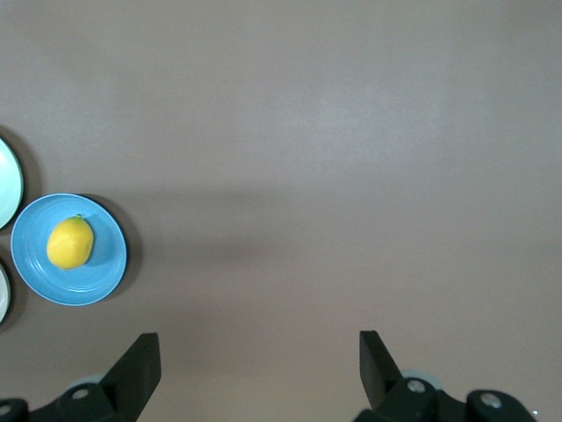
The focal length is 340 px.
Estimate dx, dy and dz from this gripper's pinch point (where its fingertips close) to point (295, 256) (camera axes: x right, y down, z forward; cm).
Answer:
(3.2, 1.6, 42.8)

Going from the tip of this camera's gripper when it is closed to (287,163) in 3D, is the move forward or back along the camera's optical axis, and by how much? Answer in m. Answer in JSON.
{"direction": "forward", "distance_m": 0.403}

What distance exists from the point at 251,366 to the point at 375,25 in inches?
24.38

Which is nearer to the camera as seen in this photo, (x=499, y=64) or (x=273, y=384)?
(x=499, y=64)

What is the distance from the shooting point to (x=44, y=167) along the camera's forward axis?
1.894 feet

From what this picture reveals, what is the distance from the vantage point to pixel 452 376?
24.47 inches

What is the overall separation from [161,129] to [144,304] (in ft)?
1.02

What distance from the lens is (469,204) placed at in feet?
1.87

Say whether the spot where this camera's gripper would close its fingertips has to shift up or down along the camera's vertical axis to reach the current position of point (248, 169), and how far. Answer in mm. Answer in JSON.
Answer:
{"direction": "up", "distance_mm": 132}

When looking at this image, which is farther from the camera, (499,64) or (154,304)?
(154,304)

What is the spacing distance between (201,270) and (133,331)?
0.18 m

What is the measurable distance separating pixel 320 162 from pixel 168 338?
16.52 inches

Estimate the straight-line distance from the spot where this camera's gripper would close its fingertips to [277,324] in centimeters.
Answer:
47.1

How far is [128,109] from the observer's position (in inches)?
21.98

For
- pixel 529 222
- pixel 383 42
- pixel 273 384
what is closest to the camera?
pixel 383 42

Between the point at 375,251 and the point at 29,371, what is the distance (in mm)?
684

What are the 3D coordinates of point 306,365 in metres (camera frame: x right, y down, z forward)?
(0.044, 0.282, 0.624)

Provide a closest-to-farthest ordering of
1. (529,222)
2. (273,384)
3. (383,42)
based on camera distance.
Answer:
(383,42) < (529,222) < (273,384)

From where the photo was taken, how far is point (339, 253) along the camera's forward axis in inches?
23.18

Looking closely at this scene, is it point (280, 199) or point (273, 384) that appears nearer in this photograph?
point (280, 199)

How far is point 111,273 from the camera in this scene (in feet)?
1.93

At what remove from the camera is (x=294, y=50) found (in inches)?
21.16

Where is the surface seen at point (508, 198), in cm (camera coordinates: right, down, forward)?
(37.9, -2.4, 56.6)

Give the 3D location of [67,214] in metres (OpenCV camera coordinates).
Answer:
(-0.373, 0.003, 0.582)

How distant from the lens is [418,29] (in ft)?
1.73

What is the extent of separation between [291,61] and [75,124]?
1.226 ft

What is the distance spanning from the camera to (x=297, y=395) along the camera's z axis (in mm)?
635
